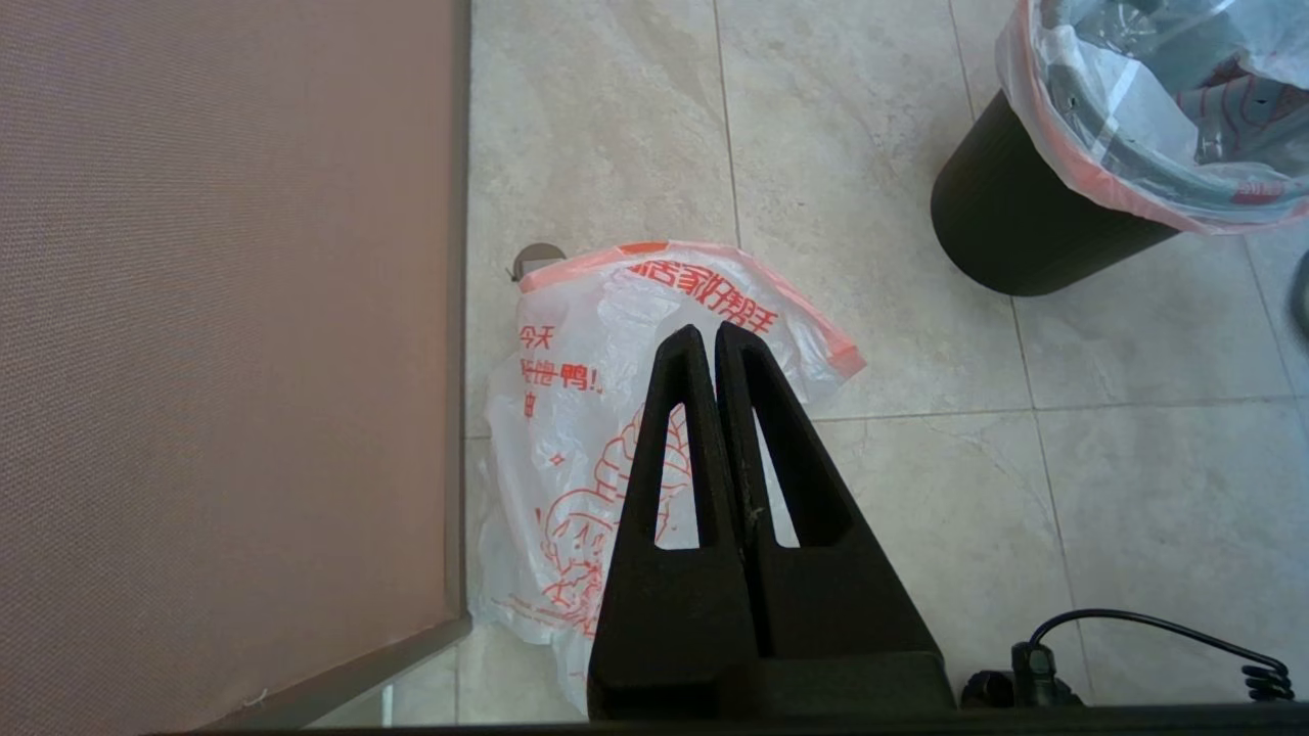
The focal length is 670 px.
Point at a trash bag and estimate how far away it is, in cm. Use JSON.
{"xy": [616, 297], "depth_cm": 50.0}
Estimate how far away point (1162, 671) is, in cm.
65.6
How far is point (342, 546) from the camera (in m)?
0.411
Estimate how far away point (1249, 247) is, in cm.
78.3
